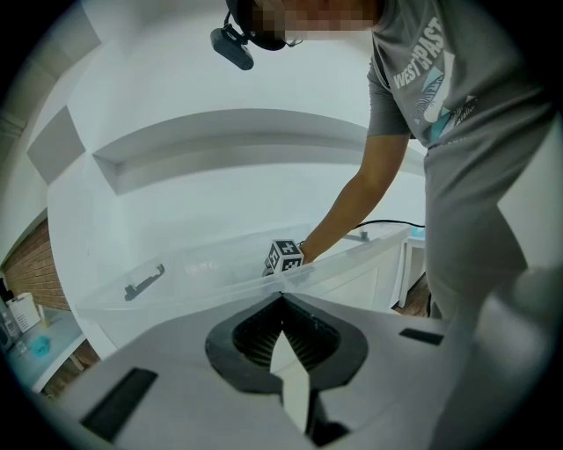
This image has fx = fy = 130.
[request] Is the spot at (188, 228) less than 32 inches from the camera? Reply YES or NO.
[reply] YES
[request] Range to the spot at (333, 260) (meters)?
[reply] 0.146 meters
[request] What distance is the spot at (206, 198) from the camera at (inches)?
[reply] 19.2 inches
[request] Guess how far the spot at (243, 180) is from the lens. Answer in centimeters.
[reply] 52.8 centimeters
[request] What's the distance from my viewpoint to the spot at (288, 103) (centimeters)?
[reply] 39.5 centimeters
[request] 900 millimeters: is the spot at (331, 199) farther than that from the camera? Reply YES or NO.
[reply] NO
